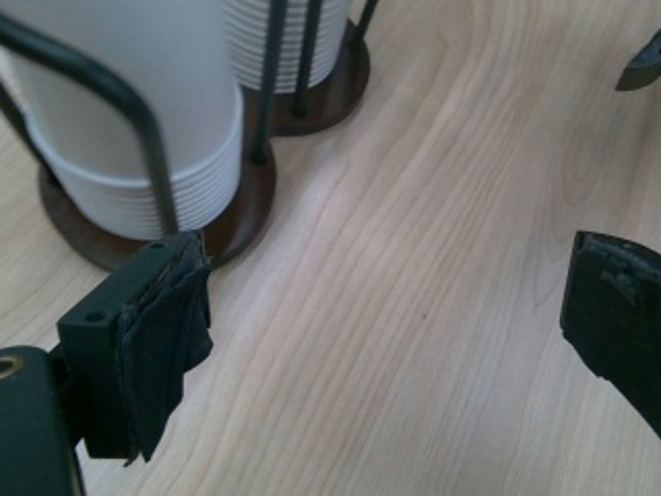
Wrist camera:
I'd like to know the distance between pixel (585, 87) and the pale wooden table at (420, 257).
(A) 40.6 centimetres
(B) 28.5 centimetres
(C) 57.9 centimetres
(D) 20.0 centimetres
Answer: D
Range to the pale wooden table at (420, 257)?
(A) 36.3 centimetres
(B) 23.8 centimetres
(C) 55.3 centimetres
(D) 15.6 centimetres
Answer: B
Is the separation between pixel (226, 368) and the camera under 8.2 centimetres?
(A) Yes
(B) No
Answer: B
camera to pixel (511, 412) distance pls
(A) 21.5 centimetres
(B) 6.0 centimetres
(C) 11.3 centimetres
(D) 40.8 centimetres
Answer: A
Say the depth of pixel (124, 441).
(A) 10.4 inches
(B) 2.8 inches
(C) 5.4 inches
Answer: B
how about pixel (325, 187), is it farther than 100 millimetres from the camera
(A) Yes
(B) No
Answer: A
